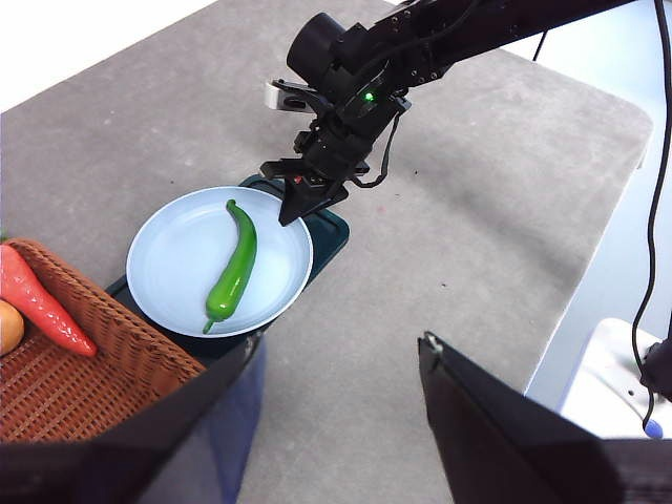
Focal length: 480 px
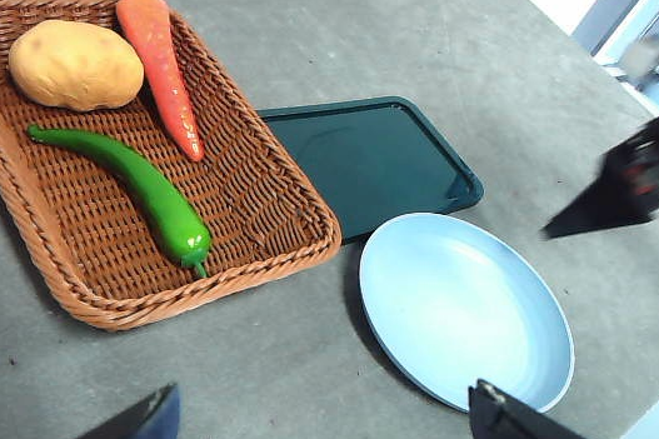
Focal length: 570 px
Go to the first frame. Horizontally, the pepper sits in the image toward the left.
